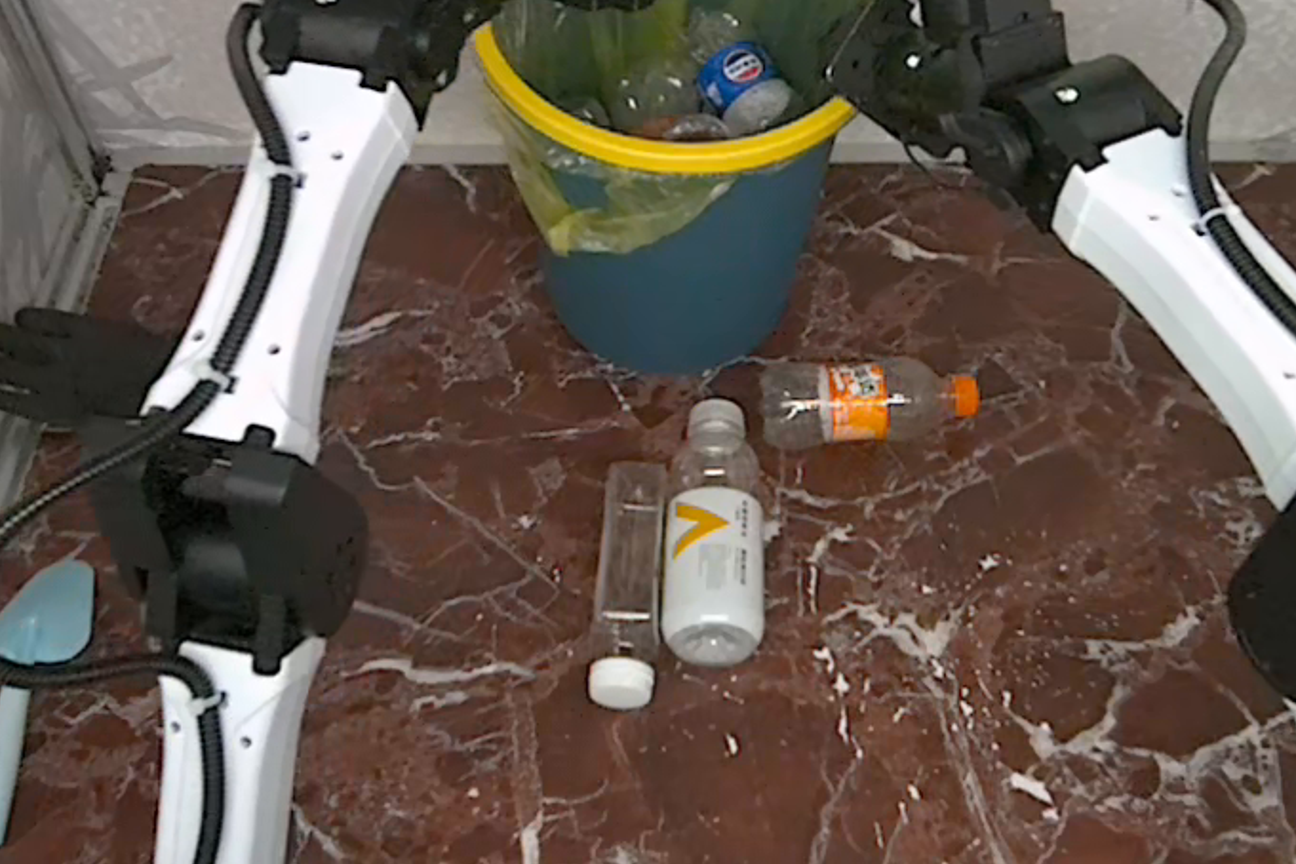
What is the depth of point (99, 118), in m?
1.24
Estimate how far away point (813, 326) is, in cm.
112.5
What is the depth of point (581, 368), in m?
1.10
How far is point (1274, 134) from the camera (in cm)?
129.1
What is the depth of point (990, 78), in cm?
70.9
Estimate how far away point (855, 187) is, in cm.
122.9
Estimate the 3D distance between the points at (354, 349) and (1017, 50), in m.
0.61
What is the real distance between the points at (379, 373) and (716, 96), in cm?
34.5
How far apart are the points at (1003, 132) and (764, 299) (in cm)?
47.7
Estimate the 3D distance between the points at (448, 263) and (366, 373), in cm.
12.8
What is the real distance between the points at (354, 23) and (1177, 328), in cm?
40.1
